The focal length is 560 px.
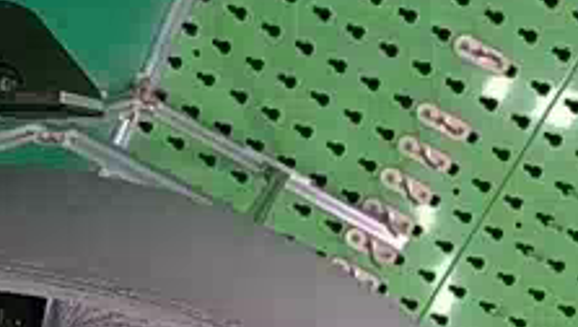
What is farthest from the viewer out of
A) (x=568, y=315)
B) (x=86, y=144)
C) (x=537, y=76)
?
(x=568, y=315)

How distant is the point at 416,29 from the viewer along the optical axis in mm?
713

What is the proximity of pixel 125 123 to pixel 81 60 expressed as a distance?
0.190 metres

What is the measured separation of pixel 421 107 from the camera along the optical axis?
0.732m

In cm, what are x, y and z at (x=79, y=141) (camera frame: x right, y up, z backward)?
(-19.8, 2.1, -54.4)

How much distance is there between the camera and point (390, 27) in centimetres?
71.7

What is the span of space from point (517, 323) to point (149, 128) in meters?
0.593

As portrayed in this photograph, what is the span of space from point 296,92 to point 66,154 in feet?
0.965

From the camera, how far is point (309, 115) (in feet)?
2.475

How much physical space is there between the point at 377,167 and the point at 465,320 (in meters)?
0.256

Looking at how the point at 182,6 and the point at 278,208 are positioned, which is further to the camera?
the point at 278,208

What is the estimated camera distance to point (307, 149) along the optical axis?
0.765 m

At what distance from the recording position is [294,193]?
780 mm

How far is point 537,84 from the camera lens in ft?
2.338

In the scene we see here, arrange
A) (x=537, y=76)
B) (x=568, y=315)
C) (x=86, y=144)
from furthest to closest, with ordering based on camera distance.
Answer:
(x=568, y=315)
(x=537, y=76)
(x=86, y=144)

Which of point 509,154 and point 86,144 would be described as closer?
point 86,144

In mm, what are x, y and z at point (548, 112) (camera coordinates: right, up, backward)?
(341, 67, -712)

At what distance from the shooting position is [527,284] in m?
0.763

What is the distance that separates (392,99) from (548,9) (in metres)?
0.227

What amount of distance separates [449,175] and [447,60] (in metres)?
0.153

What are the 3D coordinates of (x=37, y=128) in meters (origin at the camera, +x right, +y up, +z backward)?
(-0.225, 0.032, -0.517)

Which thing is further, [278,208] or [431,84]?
[278,208]

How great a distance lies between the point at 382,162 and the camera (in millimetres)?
754
